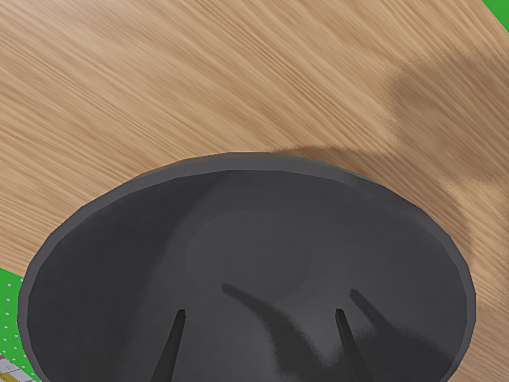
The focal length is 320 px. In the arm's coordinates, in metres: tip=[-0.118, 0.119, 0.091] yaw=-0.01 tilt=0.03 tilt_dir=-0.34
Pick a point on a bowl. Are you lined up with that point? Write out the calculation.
Bowl: pixel (247, 279)
Where the gripper would land: (258, 269)
Offset right in the image ≈ -0.006 m
Offset up in the image ≈ -0.006 m
Image right, in the arm's axes = (cos(yaw), sin(yaw)) = (cos(-0.01), sin(-0.01)) = (1.000, -0.010)
Image up, in the arm's axes = (-sin(yaw), cos(yaw)) = (0.010, 1.000)
Move = offset right × image right + offset up × image up = -0.006 × (1.000, -0.010) + (-0.006) × (0.010, 1.000) = (-0.006, -0.006) m
Target = tip + move = (-0.118, 0.119) + (-0.006, -0.006) = (-0.124, 0.113) m
Length of the move = √((-0.006)² + (-0.006)²) = 0.008 m
Lined up (within 0.02 m)? 0.008 < 0.02, so yes
